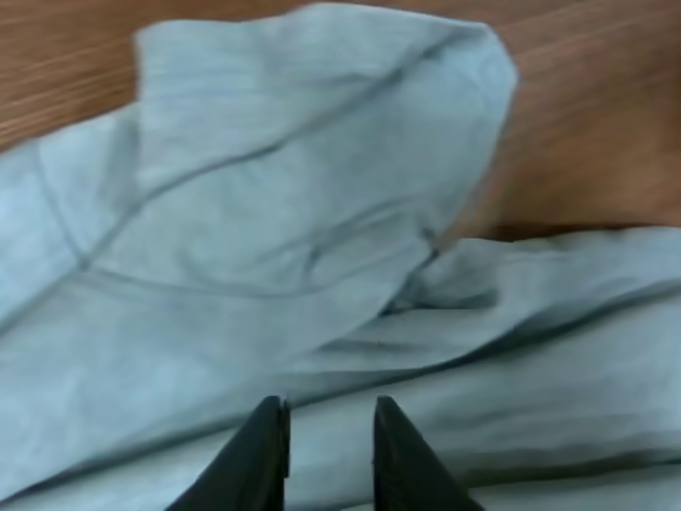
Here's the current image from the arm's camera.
[request] Hey, is the cloth at pixel [304, 213] within 4 centimeters of your fingertips right now? Yes or no?
[reply] no
